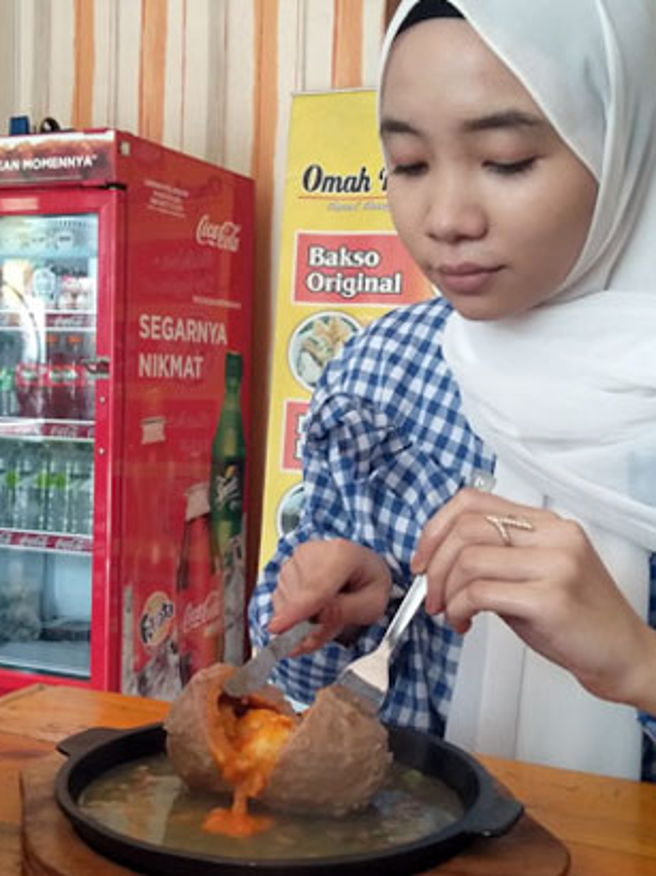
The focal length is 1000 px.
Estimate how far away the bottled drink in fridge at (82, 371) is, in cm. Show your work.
Opposite edges: (83, 334), (81, 419)
True span ≈ 26.3 cm
Span in pixels = √((83 - 81)² + (419 - 334)²) = 85 px
Distance from the camera = focal length · true span / span in pixels = 1000 · 26.3 / 85 = 309.4 cm
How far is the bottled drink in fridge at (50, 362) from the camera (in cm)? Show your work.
Opposite edges: (49, 332), (49, 418)
True span ≈ 27.0 cm
Span in pixels = 418 - 332 = 86 px
Distance from the camera = focal length · true span / span in pixels = 1000 · 27.0 / 86 = 314.0 cm
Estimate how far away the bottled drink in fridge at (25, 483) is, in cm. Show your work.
Opposite edges: (28, 446), (27, 530)
True span ≈ 27.8 cm
Span in pixels = √((28 - 27)² + (530 - 446)²) = 84 px
Distance from the camera = focal length · true span / span in pixels = 1000 · 27.8 / 84 = 331.0 cm
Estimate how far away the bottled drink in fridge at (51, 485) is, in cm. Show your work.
Opposite edges: (54, 447), (51, 531)
True span ≈ 27.6 cm
Span in pixels = √((54 - 51)² + (531 - 447)²) = 84 px
Distance from the camera = focal length · true span / span in pixels = 1000 · 27.6 / 84 = 328.6 cm
